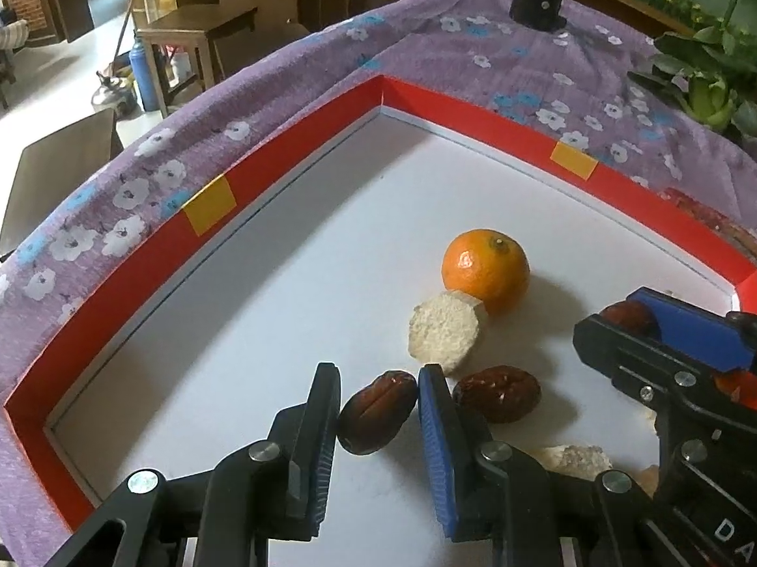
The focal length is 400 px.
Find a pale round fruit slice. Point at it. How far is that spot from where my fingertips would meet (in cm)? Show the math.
Where the fingertips would meet: pixel (376, 387), depth ~ 13.1 cm
Pale round fruit slice: pixel (446, 332), depth ~ 12.8 cm
Forward = object depth - fingertip depth = 12.8 - 13.1 = -0.3 cm
Right of the fingertips ~ 2.3 cm
Down from the fingertips ~ -1.8 cm
Distance = sqrt(forward**2 + right**2 + down**2) = sqrt((-0.3)**2 + 2.3**2 + (-1.8)**2) = 2.9 cm
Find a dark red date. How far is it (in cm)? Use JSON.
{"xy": [376, 409], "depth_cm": 11.2}
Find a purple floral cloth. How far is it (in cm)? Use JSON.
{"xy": [512, 45], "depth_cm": 33.9}
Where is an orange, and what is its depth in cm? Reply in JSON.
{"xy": [485, 270], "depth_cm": 13.7}
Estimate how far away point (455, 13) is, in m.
0.366
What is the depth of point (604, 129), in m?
0.266
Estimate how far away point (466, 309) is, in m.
0.125
